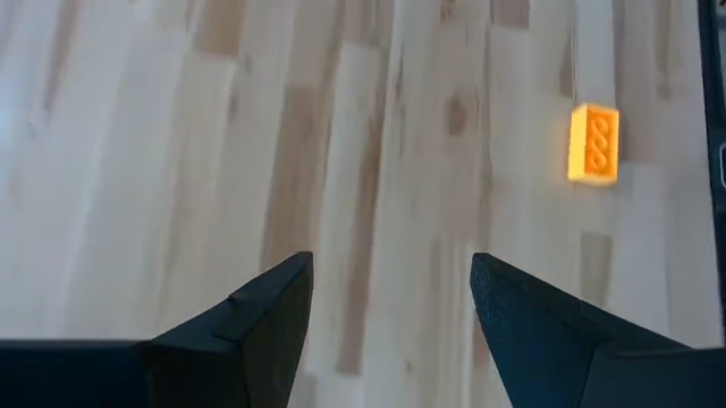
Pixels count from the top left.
Which is the more distant of pixel <540, 376> and pixel <152, 278>?
Options: pixel <152, 278> | pixel <540, 376>
Answer: pixel <152, 278>
Work out how far pixel <364, 391> is from the camera's viewpoint.
Options: 0.28 metres | 0.19 metres
Answer: 0.28 metres
please estimate depth for pixel <210, 296>
Options: 0.51 metres | 0.15 metres | 0.28 metres
Answer: 0.28 metres
What's the depth of pixel <433, 146> in this frame?
Options: 0.32 metres | 0.15 metres
Answer: 0.32 metres
Distance of pixel <514, 116> from the lens?
Options: 0.33 metres | 0.62 metres
Answer: 0.33 metres
Please compute the straight-line distance between pixel <210, 296> and pixel <152, 278>.
Options: 0.09 metres | 0.05 metres | 0.06 metres | 0.13 metres
Answer: 0.05 metres
How far does pixel <514, 116> sit from pixel <91, 252>?
Options: 0.08 metres | 0.37 metres | 0.13 metres | 0.22 metres
Answer: 0.37 metres
Work out how far pixel <91, 252> is from the camera's viewpoint.
Options: 0.18 metres | 0.61 metres | 0.27 metres | 0.41 metres
Answer: 0.27 metres
